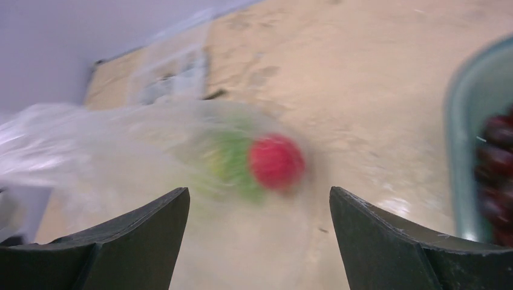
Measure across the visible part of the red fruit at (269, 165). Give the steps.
True size ≈ 6.4 cm
Endpoints: (254, 177), (297, 146)
Size in the image = sqrt((297 - 254)^2 + (177 - 146)^2) = 53 px
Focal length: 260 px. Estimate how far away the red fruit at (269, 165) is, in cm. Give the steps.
Depth = focal length * true size / size in the image = 260 * 6.4 / 53 = 31.4 cm
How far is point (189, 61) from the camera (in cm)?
55.3
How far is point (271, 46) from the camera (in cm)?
47.4
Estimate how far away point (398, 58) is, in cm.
35.5
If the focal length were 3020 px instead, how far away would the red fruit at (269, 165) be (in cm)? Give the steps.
Depth = focal length * true size / size in the image = 3020 * 6.4 / 53 = 364.7 cm
